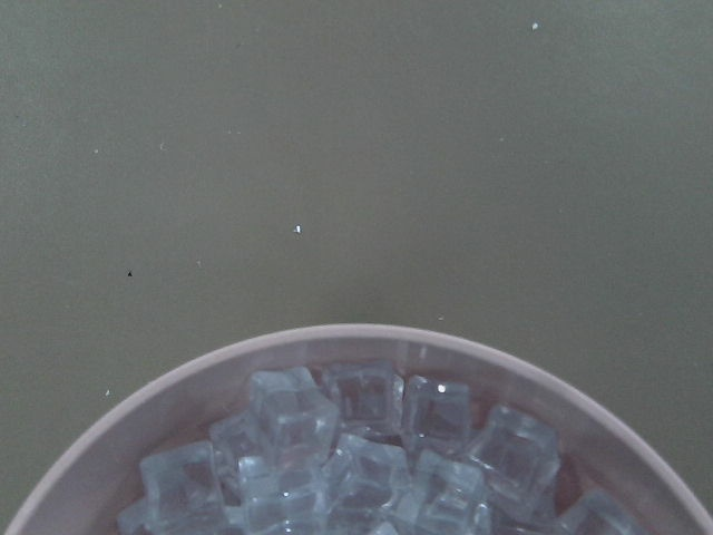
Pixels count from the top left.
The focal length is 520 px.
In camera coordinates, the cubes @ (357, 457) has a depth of 6.4in.
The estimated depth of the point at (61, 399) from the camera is 9.2in.
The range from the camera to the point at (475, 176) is 9.5in.
